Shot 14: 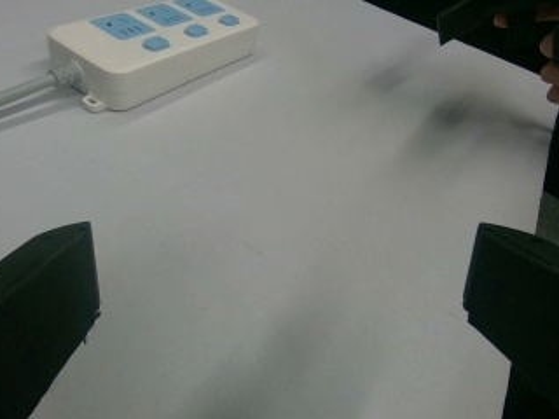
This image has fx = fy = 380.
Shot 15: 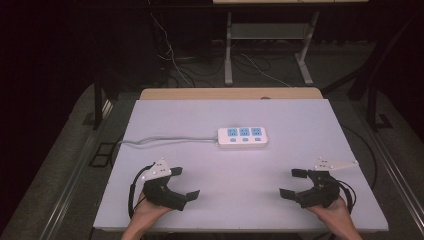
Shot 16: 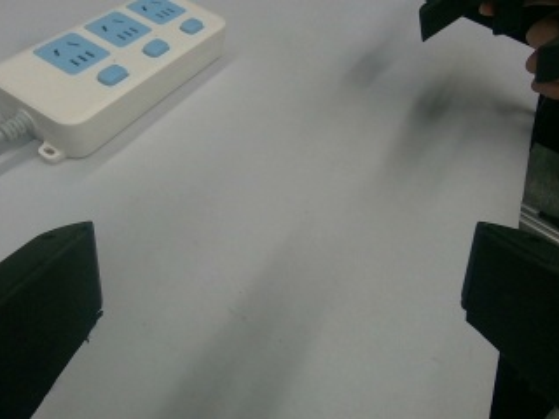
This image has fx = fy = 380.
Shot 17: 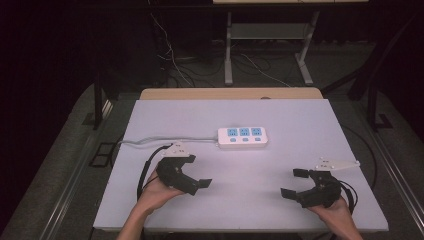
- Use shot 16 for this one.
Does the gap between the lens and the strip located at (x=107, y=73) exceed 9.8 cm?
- Yes.
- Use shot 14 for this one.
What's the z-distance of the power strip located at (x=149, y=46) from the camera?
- Around 24.7 cm.
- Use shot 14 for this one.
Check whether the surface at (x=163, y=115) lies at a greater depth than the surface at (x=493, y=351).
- Yes.
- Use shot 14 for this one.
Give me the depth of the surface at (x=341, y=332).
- Around 18.0 cm.
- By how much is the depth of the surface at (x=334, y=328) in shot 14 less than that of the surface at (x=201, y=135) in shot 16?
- 7.7 cm.
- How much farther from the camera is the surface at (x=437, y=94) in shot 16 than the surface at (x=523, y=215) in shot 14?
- 7.7 cm.
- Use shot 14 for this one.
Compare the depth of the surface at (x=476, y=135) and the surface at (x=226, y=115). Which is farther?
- The surface at (x=476, y=135).
